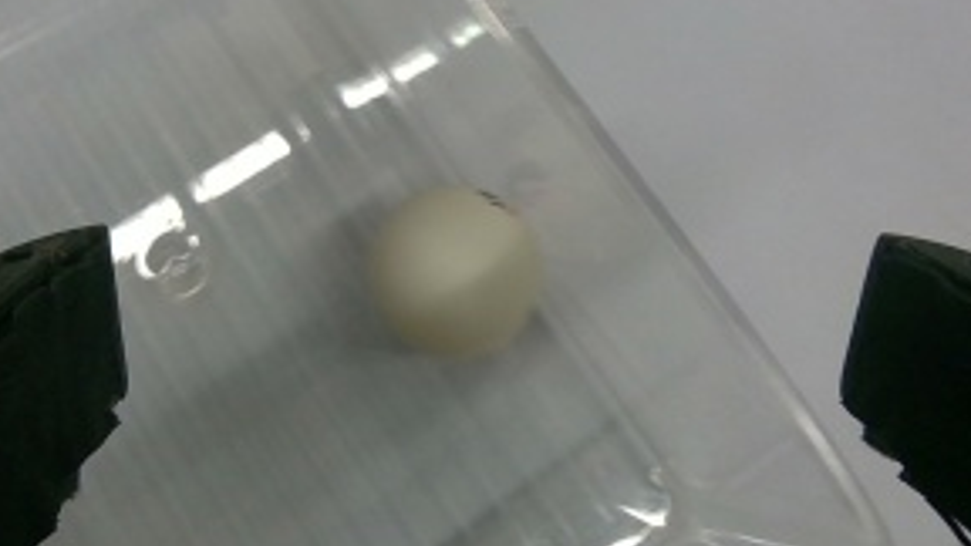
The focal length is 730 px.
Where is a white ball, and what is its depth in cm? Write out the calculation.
Position in the image: (456, 271)
Endpoints: (378, 235), (532, 312)
Span in pixels = √((532 − 378)² + (312 − 235)²) = 172 px
Actual span ≈ 4.2 cm
Depth = focal length × actual span / span in pixels = 730 × 4.2 / 172 = 17.8 cm
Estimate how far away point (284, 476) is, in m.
0.185
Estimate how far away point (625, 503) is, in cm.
18.8
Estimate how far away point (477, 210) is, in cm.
18.1
